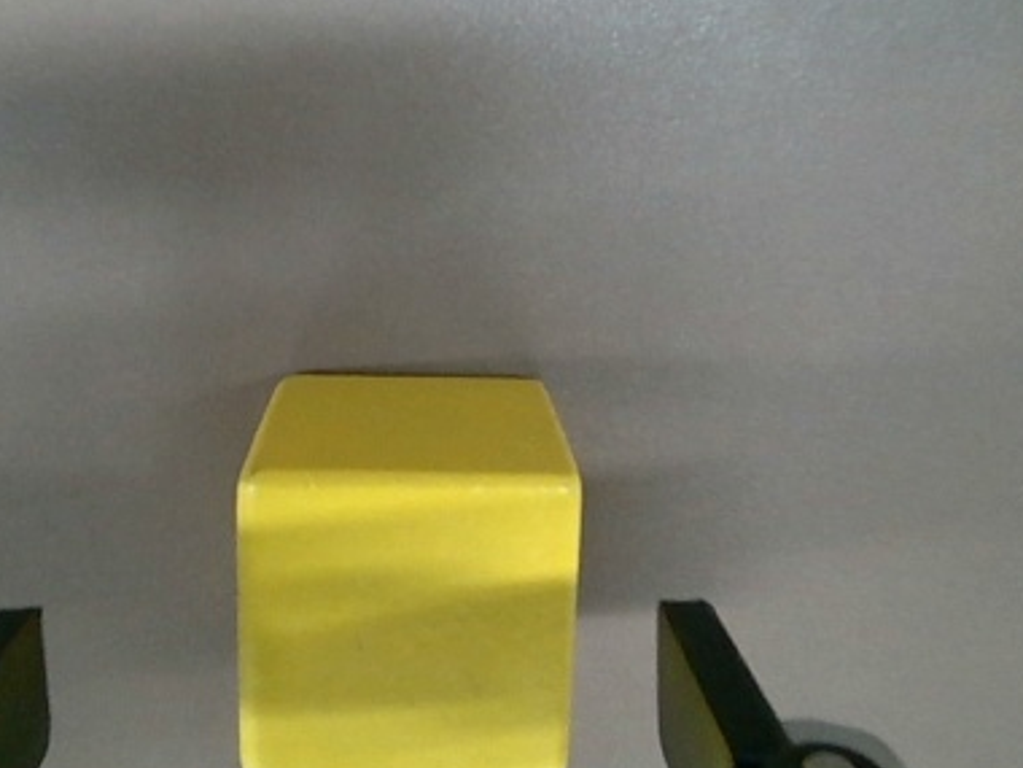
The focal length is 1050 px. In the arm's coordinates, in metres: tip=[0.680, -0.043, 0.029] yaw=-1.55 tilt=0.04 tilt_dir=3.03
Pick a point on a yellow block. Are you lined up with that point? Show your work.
Yellow block: at (410, 578)
Spot straight below the gripper: (352, 623)
Error right in the image ≈ 0.009 m
Error up in the image ≈ 0.014 m
Image right, in the arm's axes = (cos(yaw), sin(yaw)) = (cos(-1.55), sin(-1.55)) = (0.021, -1.000)
Image up, in the arm's axes = (-sin(yaw), cos(yaw)) = (1.000, 0.021)
Move = error right × image right + error up × image up = 0.009 × (0.021, -1.000) + 0.014 × (1.000, 0.021) = (0.014, -0.009) m
Target = tip + move = (0.680, -0.043) + (0.014, -0.009) = (0.694, -0.052) m
Length of the move = √(0.014² + (-0.009)²) = 0.017 m
Lined up (within 0.02 m)? 0.017 < 0.02, so yes
